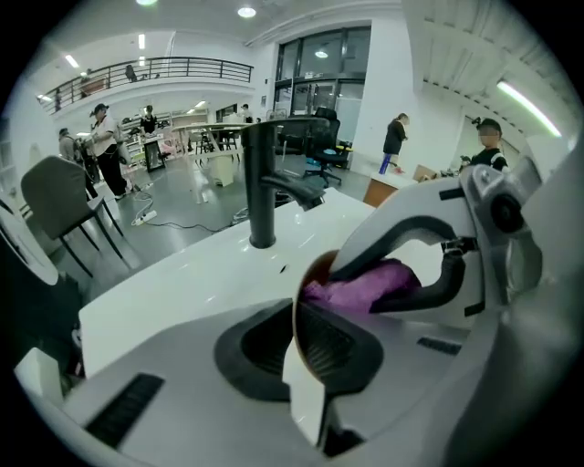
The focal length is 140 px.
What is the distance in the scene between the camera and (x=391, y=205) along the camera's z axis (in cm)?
7.7

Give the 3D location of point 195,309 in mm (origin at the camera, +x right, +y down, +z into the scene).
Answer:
(-121, 98, 136)

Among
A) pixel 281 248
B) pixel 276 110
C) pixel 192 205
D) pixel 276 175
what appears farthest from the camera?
pixel 276 110

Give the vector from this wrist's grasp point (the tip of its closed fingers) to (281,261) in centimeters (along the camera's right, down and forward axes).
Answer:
(-2.6, -0.5, 10.7)

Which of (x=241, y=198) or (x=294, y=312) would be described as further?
(x=241, y=198)

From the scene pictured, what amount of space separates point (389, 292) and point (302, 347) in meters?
0.07

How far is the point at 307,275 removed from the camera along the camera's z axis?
4.57 inches

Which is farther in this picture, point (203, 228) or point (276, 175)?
point (203, 228)

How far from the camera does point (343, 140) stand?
3107 millimetres

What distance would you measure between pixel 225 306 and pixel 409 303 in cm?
18.6

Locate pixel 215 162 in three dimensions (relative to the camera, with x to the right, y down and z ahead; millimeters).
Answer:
(-863, -768, 1336)

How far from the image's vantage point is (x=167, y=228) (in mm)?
880

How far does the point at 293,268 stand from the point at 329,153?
198.1 centimetres

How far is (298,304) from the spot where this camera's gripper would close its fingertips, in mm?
13

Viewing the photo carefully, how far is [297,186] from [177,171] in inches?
119.77

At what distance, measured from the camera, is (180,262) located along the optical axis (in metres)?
0.17

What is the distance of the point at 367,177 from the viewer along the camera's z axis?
2762mm

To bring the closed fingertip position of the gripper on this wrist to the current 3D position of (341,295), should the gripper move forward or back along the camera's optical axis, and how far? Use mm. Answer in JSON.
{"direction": "back", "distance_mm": 30}

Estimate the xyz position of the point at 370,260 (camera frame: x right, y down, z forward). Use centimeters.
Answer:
(5.3, 2.0, 8.5)

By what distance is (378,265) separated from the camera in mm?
87

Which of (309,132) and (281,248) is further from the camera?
(309,132)

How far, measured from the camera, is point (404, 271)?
0.08 m

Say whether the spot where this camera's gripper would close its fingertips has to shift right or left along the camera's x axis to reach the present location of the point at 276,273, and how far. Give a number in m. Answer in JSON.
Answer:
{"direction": "left", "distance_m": 0.033}

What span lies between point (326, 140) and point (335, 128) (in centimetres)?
27.1

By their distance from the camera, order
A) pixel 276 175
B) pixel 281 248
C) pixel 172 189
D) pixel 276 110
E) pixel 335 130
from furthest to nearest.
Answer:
pixel 276 110 → pixel 335 130 → pixel 172 189 → pixel 281 248 → pixel 276 175

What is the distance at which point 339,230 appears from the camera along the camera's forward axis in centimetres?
29.9

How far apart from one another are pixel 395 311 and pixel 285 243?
0.648ft
